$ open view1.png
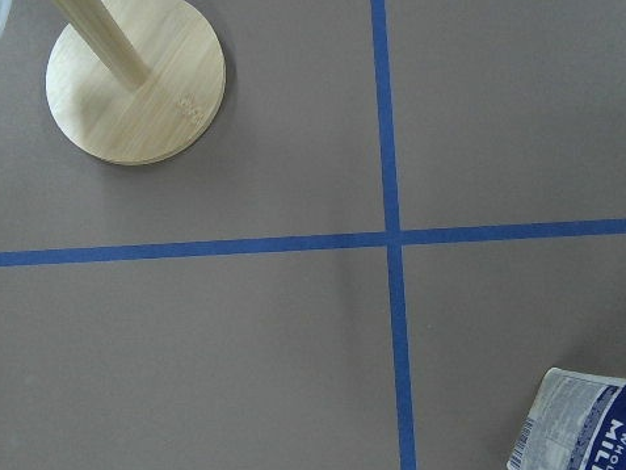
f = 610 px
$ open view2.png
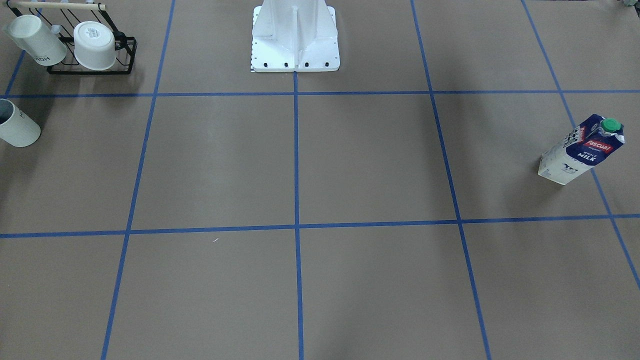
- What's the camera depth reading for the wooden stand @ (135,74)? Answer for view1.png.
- approx. 40.7cm
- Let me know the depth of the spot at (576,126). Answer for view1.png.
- approx. 41.7cm
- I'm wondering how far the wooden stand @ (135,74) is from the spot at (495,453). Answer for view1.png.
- approx. 33.9cm
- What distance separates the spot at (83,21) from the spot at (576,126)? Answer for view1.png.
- approx. 31.7cm
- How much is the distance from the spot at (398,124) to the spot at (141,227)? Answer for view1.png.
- approx. 19.1cm
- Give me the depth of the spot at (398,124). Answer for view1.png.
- approx. 42.3cm
